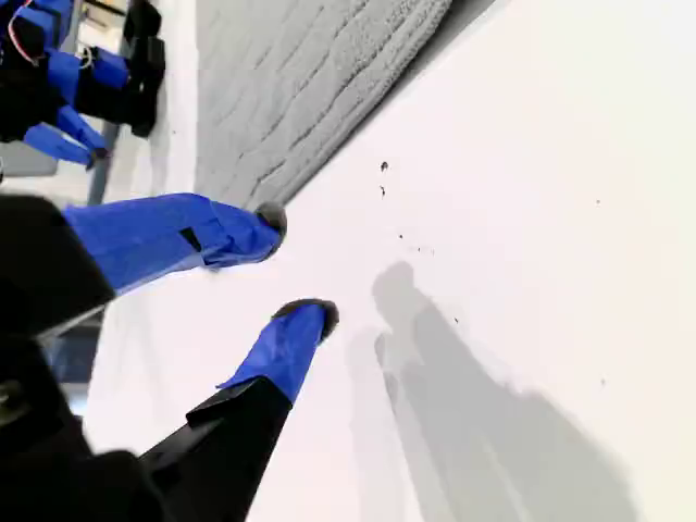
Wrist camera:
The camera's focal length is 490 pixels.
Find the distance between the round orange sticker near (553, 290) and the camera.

can't see any round orange sticker

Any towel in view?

yes

